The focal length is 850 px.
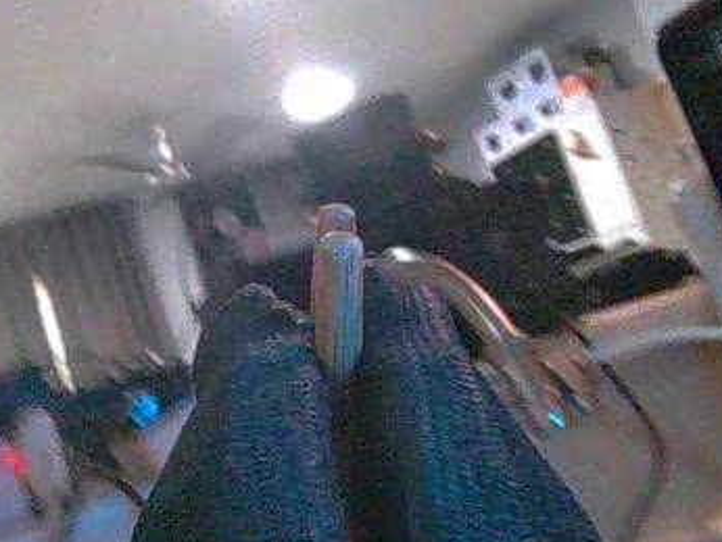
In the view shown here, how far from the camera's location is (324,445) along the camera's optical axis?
0.069 meters

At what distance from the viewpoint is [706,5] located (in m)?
0.608

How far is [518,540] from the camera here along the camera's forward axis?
2.48 inches

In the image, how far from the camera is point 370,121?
803 mm

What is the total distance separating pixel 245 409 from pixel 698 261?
690 millimetres

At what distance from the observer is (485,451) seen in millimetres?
69

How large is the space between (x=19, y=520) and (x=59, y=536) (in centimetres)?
5.7

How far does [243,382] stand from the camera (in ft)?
0.238

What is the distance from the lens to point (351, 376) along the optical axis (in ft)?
0.268

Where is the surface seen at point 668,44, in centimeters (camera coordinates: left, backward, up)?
(-22.3, -64.7, 16.6)

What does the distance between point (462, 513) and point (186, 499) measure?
0.021m

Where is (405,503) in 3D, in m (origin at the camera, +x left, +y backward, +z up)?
(-0.003, -0.066, -0.018)

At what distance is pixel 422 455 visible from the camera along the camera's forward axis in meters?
0.068

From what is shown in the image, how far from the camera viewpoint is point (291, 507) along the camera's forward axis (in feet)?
0.203

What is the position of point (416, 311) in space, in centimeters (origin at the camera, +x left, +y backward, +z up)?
(-0.5, -8.5, -0.4)

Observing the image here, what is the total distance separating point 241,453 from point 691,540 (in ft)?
2.445
